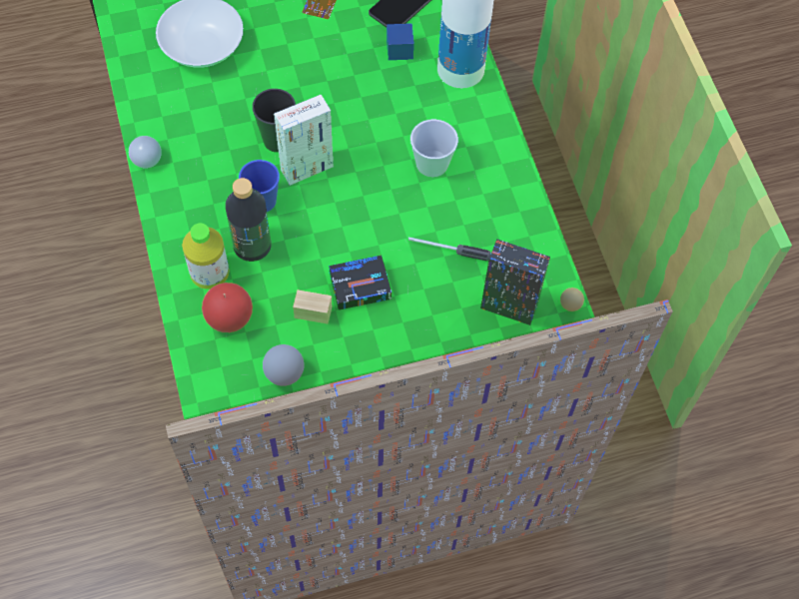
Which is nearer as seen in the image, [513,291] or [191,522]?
[513,291]

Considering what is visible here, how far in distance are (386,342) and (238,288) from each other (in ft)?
0.852

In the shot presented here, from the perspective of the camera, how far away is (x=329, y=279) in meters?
2.132

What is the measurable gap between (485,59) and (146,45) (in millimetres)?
636

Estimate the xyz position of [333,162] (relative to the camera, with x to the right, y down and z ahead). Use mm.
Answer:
(-118, -243, 2220)

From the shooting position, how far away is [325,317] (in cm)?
207.4

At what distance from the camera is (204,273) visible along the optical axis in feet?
6.780

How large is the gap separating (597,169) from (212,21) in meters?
0.974

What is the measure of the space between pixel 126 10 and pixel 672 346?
4.281 feet

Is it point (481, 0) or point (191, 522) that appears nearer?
point (481, 0)

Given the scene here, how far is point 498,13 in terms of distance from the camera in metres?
3.297

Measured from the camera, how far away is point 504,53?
3238 mm

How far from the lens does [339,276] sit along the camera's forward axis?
6.905 feet

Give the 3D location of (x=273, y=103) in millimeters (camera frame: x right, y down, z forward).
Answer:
(-223, -346, 2209)

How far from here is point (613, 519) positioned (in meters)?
2.680

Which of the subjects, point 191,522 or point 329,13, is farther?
point 191,522

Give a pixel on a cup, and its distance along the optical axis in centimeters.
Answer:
(263, 180), 218.4 centimeters

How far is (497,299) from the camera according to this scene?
206.2cm
